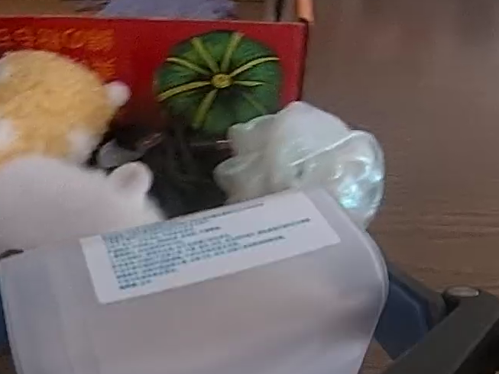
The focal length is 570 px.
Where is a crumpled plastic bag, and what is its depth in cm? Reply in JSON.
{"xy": [308, 153], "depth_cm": 20.0}
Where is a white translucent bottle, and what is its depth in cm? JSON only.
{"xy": [192, 326], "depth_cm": 9.9}
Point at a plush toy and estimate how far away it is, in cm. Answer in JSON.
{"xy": [7, 153], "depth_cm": 19.7}
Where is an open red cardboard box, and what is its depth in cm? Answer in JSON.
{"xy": [38, 38], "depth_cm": 26.3}
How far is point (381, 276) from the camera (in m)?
0.108
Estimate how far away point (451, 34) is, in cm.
42.9
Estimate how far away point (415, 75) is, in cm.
36.5
